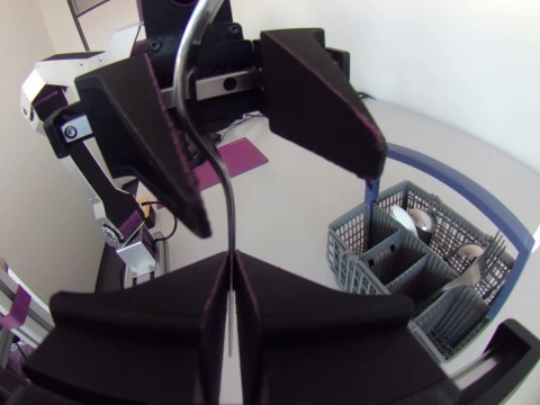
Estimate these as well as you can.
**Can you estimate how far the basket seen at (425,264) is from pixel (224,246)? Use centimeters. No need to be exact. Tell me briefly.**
Approximately 37 cm.

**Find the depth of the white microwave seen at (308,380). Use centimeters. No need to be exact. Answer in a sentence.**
This image doesn't seem to have a white microwave in it.

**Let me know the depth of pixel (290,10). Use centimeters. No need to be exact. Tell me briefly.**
Depth: 111 cm.

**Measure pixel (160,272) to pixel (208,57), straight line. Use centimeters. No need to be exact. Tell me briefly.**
approx 41 cm

